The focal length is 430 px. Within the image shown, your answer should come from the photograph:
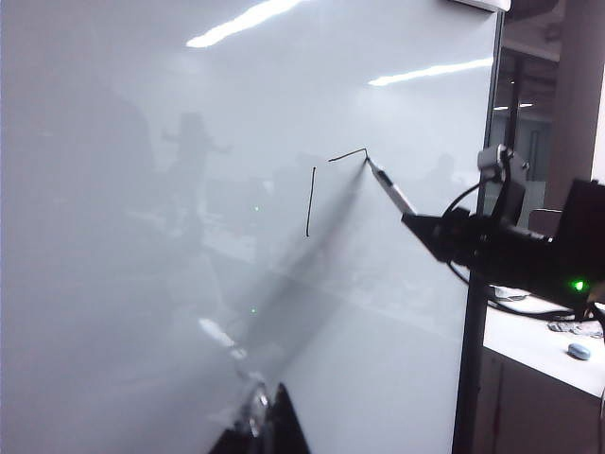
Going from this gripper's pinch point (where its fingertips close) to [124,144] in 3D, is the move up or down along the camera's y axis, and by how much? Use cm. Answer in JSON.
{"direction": "up", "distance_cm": 11.4}

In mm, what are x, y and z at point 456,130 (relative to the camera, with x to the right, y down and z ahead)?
(219, -147, 647)

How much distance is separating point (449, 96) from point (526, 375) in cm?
81.6

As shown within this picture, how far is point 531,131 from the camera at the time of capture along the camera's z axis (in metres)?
2.545

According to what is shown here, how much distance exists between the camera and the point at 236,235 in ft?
1.539

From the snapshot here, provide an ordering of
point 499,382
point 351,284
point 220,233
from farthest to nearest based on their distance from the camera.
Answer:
point 499,382, point 351,284, point 220,233

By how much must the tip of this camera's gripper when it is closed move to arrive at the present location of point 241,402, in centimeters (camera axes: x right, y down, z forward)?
(-7.1, 16.5, 40.6)

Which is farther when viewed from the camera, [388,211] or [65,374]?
[388,211]

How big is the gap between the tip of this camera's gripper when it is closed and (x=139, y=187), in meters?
0.354

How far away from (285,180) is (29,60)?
0.260m

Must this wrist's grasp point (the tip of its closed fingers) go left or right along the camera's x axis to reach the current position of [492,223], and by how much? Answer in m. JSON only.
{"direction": "right", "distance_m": 0.186}

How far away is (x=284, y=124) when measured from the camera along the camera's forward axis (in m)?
0.483

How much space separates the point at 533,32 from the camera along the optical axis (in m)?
2.426

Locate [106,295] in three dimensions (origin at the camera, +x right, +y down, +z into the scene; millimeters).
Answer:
(-191, 63, 402)

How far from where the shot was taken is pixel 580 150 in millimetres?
1874

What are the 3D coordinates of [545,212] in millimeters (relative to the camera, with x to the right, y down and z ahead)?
(956, -64, 1754)

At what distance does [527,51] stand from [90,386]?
2792 mm

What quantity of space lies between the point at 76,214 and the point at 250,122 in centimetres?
19.1

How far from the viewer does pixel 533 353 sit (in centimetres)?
117.8

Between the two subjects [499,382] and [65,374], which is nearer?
[65,374]

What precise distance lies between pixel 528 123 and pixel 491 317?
63.01 inches

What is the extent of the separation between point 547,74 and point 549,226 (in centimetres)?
116.7

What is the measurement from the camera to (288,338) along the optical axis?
20.75 inches

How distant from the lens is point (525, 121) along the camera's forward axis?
2584 millimetres

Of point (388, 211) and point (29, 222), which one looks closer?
point (29, 222)

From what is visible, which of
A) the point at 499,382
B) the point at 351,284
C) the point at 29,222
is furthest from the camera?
the point at 499,382

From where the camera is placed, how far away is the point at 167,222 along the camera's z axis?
0.424 metres
